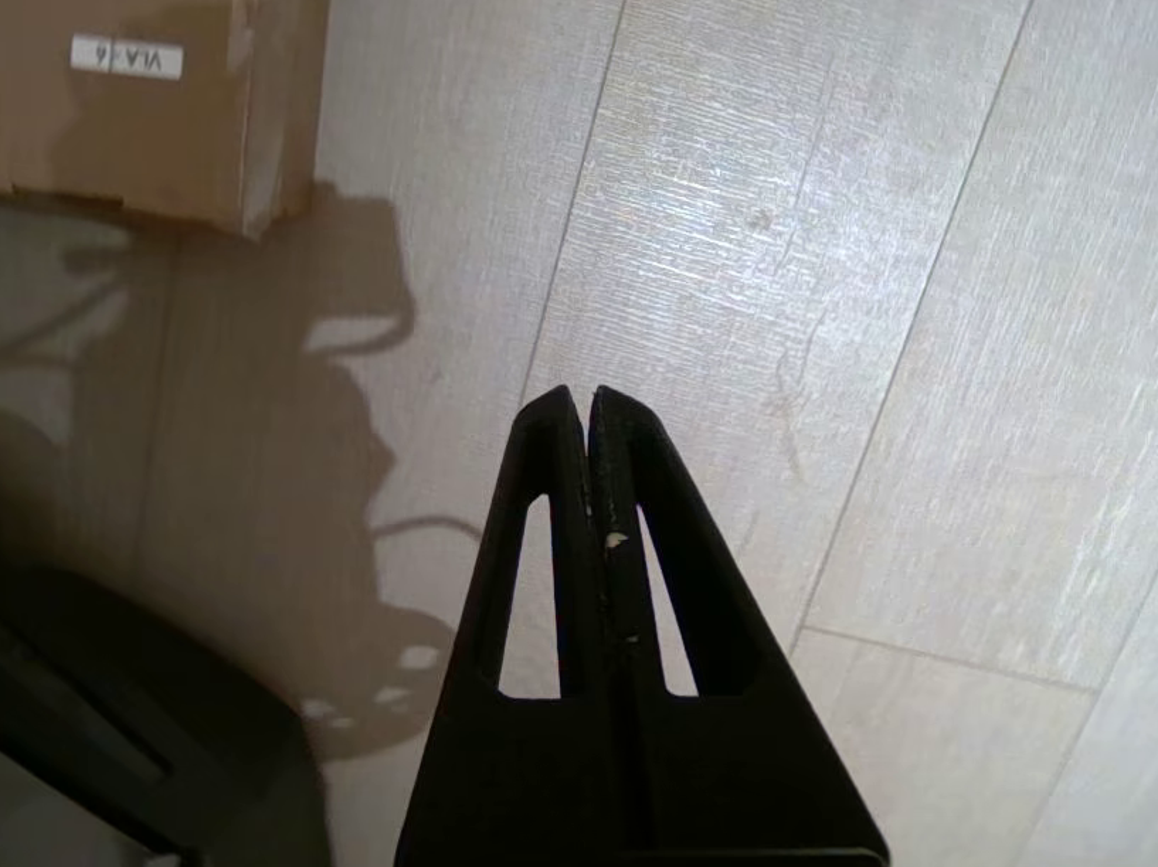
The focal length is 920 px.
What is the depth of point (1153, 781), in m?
0.594
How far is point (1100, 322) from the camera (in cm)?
50.5
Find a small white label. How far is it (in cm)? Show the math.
Pixel: (124, 57)
Edges: (71, 50), (181, 63)
Apparent span = sqrt((181 - 71)^2 + (63 - 50)^2) = 111 px
True span ≈ 4.0 cm
Depth = focal length * true span / apparent span = 920 * 4.0 / 111 = 33.2 cm
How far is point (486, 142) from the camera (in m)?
0.482
